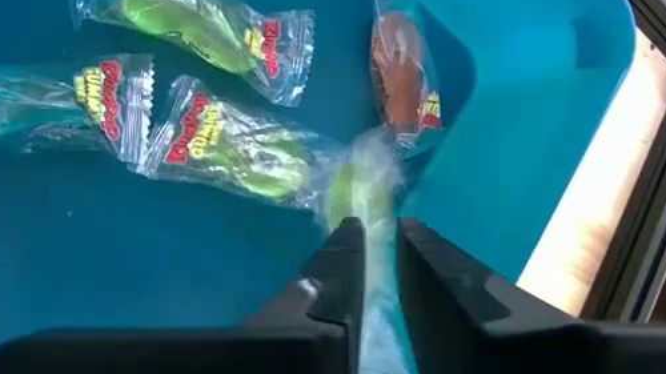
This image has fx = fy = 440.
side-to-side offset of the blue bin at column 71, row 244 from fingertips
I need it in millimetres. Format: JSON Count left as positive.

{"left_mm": 102}

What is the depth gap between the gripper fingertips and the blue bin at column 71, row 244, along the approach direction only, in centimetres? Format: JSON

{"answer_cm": 2.8}

